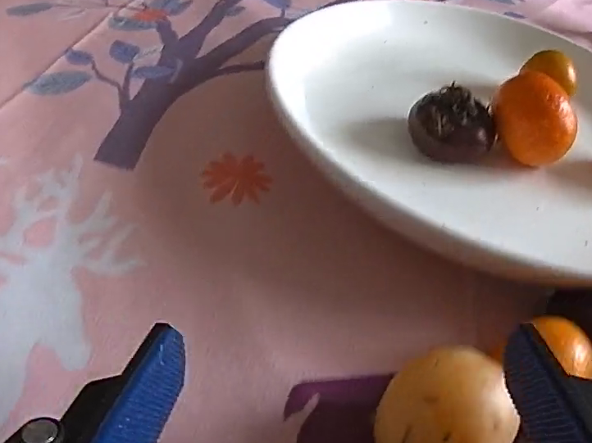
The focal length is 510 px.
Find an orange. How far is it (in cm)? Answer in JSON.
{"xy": [534, 112], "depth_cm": 22.1}
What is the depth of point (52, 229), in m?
0.19
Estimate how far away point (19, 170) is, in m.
0.20
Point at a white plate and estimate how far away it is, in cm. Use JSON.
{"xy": [347, 71], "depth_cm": 28.5}
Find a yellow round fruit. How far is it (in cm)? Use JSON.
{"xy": [447, 419], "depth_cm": 12.0}
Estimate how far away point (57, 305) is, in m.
0.16
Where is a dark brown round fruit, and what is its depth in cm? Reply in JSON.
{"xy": [452, 127], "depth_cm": 22.5}
